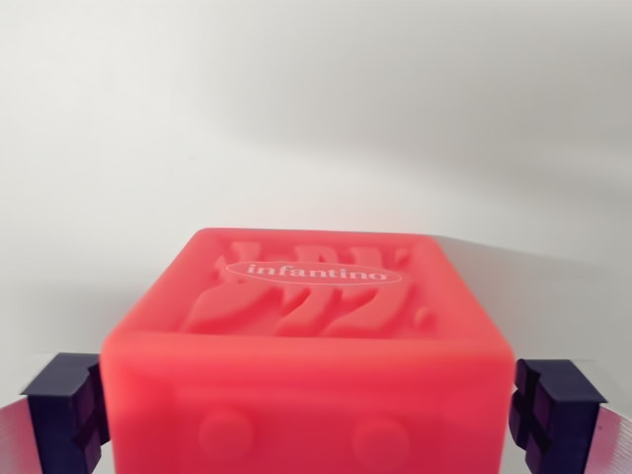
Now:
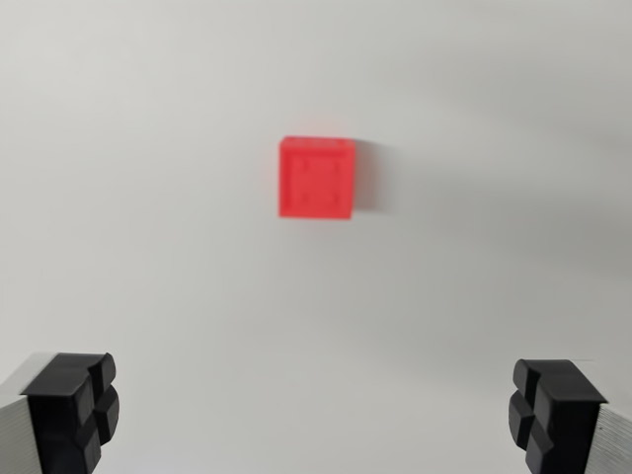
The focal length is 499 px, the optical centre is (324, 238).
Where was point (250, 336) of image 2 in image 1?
out of view
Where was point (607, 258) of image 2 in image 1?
out of view
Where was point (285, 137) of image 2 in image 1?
[198, 240]
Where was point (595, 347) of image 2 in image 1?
out of view
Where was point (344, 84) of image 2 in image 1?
[415, 43]
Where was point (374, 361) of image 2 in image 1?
out of view
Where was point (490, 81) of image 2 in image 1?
out of view
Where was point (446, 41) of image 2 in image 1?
out of view
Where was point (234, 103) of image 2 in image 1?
[1, 115]
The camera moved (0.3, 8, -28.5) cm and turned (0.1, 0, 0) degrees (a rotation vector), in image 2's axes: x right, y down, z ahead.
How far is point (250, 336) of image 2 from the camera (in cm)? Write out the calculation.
Same point in image 1: out of view, so can't triangulate
Depth by eye: about 44.5 cm
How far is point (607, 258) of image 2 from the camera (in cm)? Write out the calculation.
Same point in image 1: out of view, so can't triangulate
Depth by eye: about 42.5 cm
